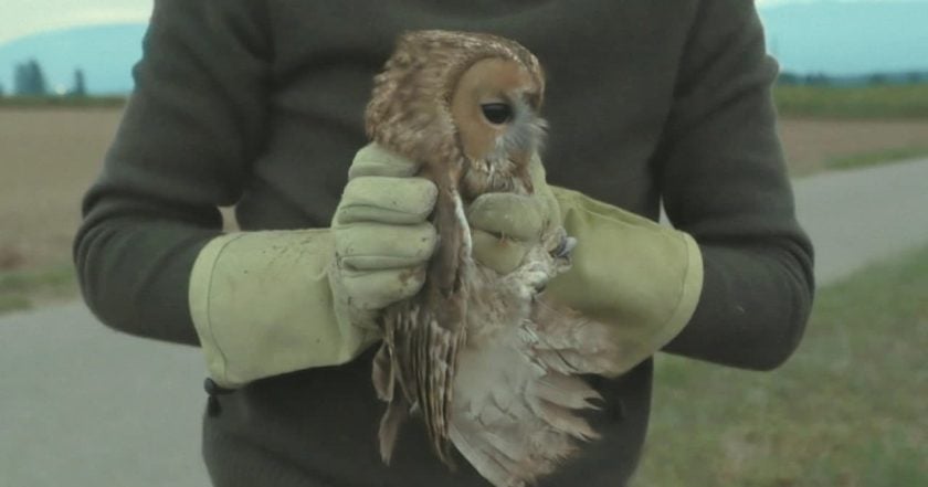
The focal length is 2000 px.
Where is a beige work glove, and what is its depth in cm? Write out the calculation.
Position in the image: (313, 283)
Edge pixels: (204, 353), (434, 192)
Apparent size = sqrt((434 - 204)**2 + (353 - 192)**2) = 281 px
Actual size ~ 23.5 cm
Distance = focal length * actual size / apparent size = 2000 * 23.5 / 281 = 167.3 cm
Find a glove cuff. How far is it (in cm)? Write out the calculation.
Position in the image: (269, 307)
Edge pixels: (191, 274), (368, 345)
Apparent size = sqrt((368 - 191)**2 + (345 - 274)**2) = 191 px
Actual size ~ 16.2 cm
Distance = focal length * actual size / apparent size = 2000 * 16.2 / 191 = 169.6 cm
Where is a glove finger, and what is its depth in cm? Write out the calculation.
Position in the image: (385, 245)
Edge pixels: (335, 247), (436, 241)
Apparent size = sqrt((436 - 335)**2 + (247 - 241)**2) = 101 px
Actual size ~ 7.5 cm
Distance = focal length * actual size / apparent size = 2000 * 7.5 / 101 = 148.5 cm
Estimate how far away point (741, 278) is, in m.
1.857
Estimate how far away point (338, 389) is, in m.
1.866
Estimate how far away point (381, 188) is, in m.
1.473
